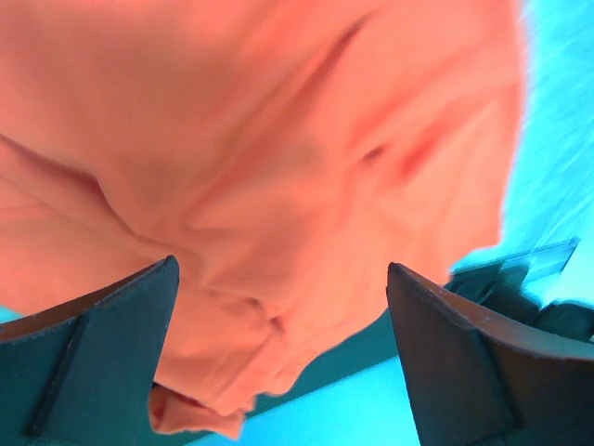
(1) At what distance from the camera does the point at <306, 80> appear?
Solution: 8 inches
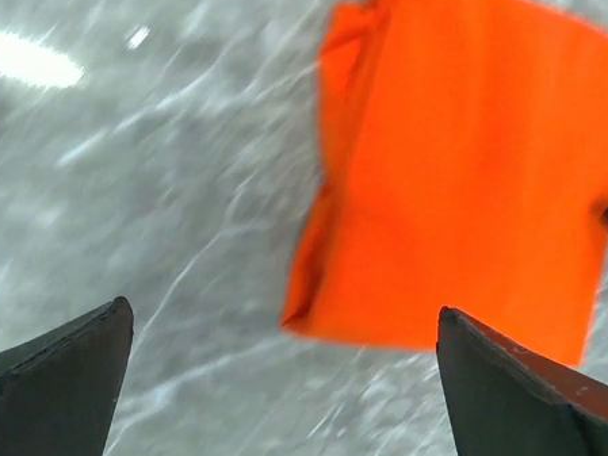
(2) At what distance from the camera does the point at <423, 249> appear?
Solution: 12 inches
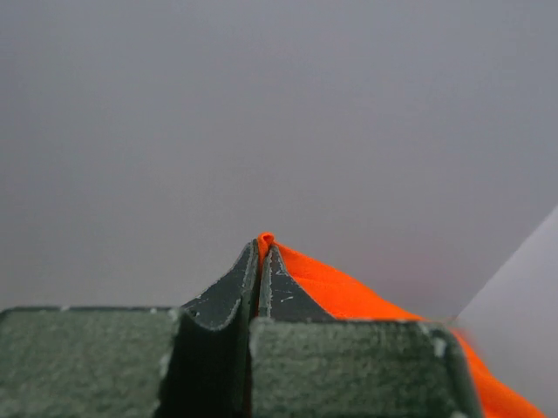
(3) At what distance from the camera does the point at <451, 185> appear?
Solution: 28 inches
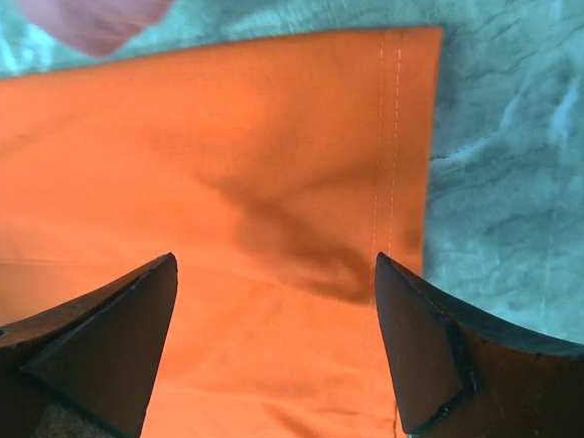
(4) At what distance from the camera does the point at <7, 50> appear?
Solution: 7 inches
